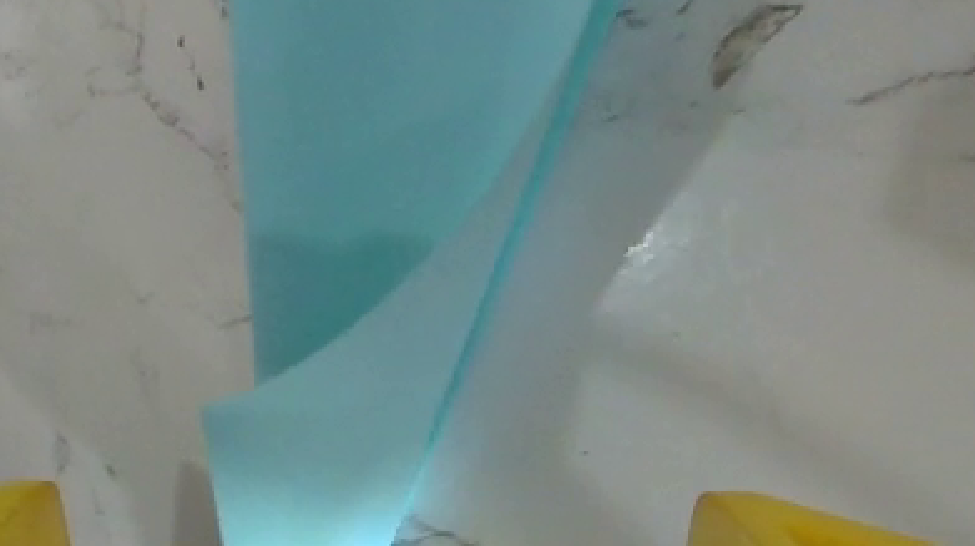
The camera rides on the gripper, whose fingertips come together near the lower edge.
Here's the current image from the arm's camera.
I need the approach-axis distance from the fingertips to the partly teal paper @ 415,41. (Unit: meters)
0.072
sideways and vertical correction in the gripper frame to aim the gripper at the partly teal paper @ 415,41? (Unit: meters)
right 0.005, up 0.026
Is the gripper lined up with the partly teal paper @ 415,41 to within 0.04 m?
yes
